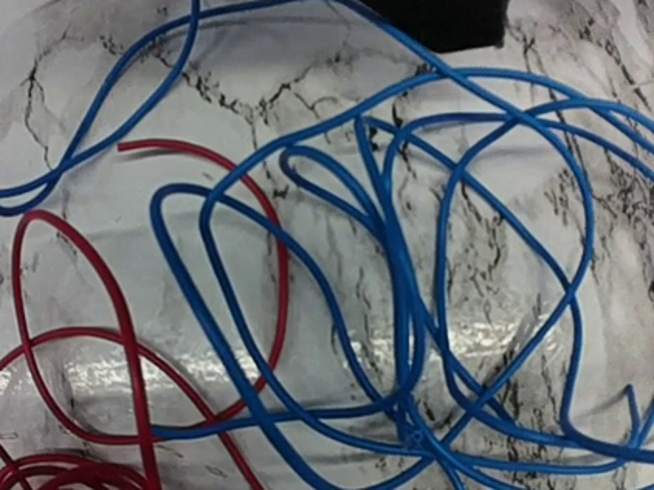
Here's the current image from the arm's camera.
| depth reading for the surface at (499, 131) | 0.117 metres |
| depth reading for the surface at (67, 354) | 0.105 metres |
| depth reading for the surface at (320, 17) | 0.122 metres |
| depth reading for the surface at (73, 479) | 0.093 metres |
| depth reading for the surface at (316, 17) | 0.122 metres |
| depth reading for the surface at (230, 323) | 0.108 metres |
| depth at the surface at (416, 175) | 0.115 metres |
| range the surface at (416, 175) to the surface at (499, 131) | 0.023 metres |
